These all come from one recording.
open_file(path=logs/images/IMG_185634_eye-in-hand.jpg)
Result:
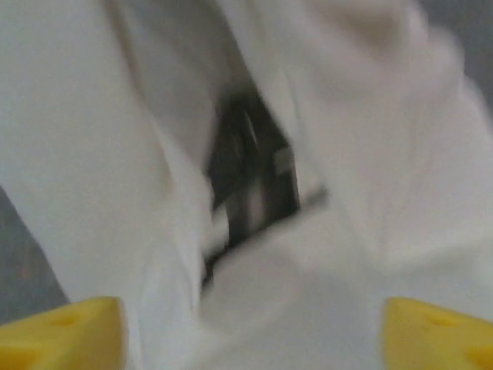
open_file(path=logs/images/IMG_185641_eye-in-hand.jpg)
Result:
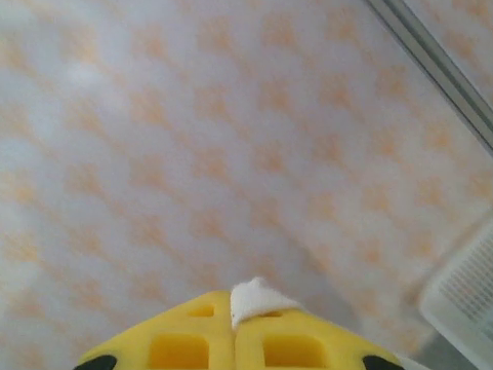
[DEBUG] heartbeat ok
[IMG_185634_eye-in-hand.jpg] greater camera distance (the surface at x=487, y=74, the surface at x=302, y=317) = The surface at x=487, y=74.
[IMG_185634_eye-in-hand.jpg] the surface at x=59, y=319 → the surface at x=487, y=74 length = 313 millimetres.
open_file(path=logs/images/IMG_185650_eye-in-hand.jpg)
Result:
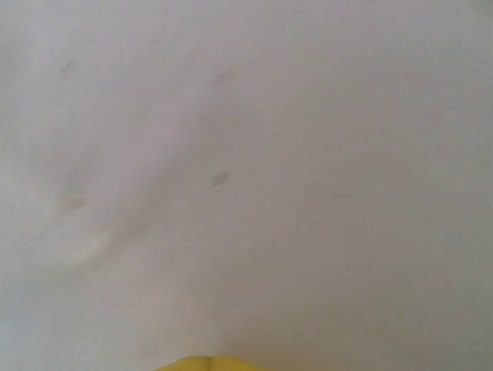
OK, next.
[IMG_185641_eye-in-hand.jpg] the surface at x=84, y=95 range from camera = 547 millimetres.
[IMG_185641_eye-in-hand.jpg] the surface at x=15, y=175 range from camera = 561 millimetres.
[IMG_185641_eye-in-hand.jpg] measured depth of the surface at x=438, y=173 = 670 millimetres.
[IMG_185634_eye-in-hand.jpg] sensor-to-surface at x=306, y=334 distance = 237 millimetres.
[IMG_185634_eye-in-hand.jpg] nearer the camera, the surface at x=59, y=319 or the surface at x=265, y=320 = The surface at x=59, y=319.
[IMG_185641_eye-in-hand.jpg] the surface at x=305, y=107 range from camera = 603 millimetres.
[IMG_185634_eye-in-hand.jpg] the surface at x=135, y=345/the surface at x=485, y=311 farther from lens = The surface at x=135, y=345.
